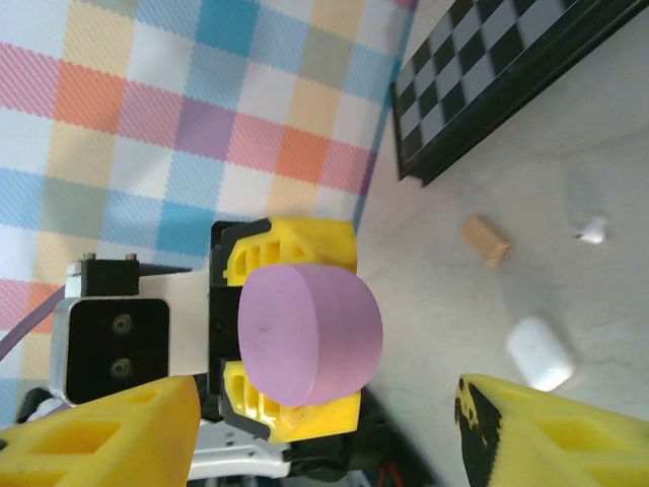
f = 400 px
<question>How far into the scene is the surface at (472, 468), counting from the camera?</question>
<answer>I'd estimate 84 millimeters.</answer>
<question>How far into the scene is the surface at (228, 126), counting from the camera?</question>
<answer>I'd estimate 679 millimeters.</answer>
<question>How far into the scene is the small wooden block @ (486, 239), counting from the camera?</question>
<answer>I'd estimate 419 millimeters.</answer>
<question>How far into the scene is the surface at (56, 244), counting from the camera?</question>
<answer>I'd estimate 637 millimeters.</answer>
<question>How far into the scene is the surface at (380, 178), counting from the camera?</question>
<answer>I'd estimate 688 millimeters.</answer>
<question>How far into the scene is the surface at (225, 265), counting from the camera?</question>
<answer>I'd estimate 175 millimeters.</answer>
